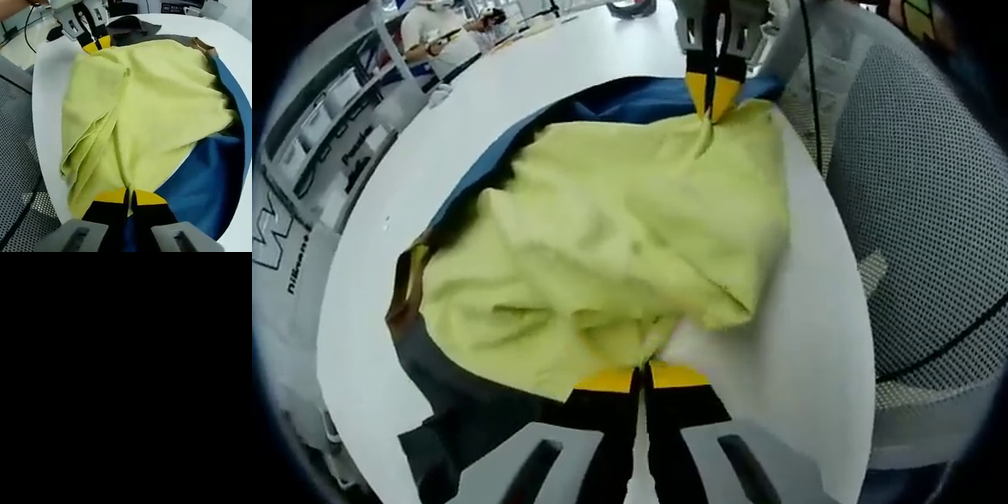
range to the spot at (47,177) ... 0.13 m
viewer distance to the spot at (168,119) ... 0.14 m
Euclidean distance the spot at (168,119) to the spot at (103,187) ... 0.10 m
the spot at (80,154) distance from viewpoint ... 0.12 m
